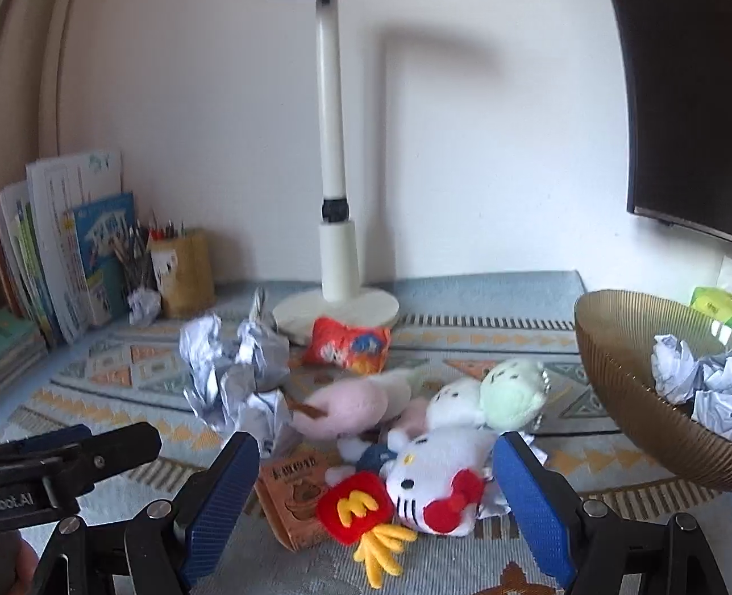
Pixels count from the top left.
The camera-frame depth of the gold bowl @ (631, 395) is 15.2cm.
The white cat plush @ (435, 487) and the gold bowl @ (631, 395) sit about 12.5cm from each other.
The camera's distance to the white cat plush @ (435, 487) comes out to 13.8cm.
